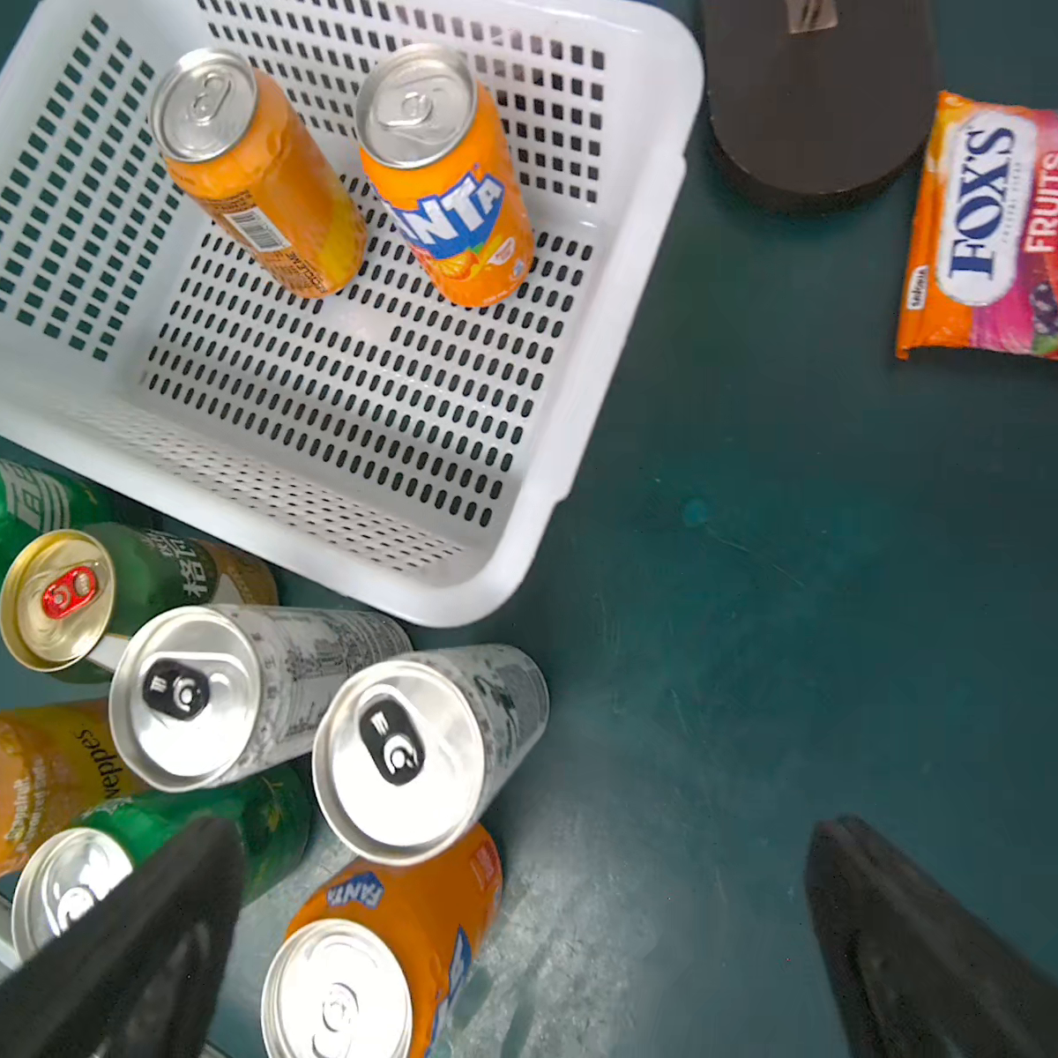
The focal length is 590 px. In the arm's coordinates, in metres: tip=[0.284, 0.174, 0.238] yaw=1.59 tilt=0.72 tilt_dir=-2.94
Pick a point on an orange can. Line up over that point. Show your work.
Orange can: at (427, 119)
Going straight down, the gripper lands at: (581, 732)
Offset right in the picture ≈ -0.054 m
Offset up in the picture ≈ 0.240 m
Picture right, in the arm's axes = (cos(yaw), sin(yaw)) = (cos(1.59), sin(1.59)) = (-0.019, 1.000)
Picture up, in the arm's axes = (-sin(yaw), cos(yaw)) = (-1.000, -0.019)
Move = offset right · picture right + offset up · picture up = -0.054 · (-0.019, 1.000) + 0.240 · (-1.000, -0.019) = (-0.239, -0.059) m
New position = tip + move = (0.284, 0.174) + (-0.239, -0.059) = (0.045, 0.115) m
Distance to move = √((-0.239)² + (-0.059)²) = 0.246 m
Already lined up (within 0.02 m)? 0.246 ≥ 0.02, so no
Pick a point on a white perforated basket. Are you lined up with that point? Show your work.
White perforated basket: at (362, 431)
Going straight down, the gripper lands at: (581, 732)
Offset right in the picture ≈ -0.129 m
Offset up in the picture ≈ 0.161 m
Picture right, in the arm's axes = (cos(yaw), sin(yaw)) = (cos(1.59), sin(1.59)) = (-0.019, 1.000)
Picture up, in the arm's axes = (-sin(yaw), cos(yaw)) = (-1.000, -0.019)
Move = offset right · picture right + offset up · picture up = -0.129 · (-0.019, 1.000) + 0.161 · (-1.000, -0.019) = (-0.159, -0.132) m
New position = tip + move = (0.284, 0.174) + (-0.159, -0.132) = (0.125, 0.042) m
Distance to move = √((-0.159)² + (-0.132)²) = 0.207 m
Lined up (within 0.02 m)? 0.207 ≥ 0.02, so no
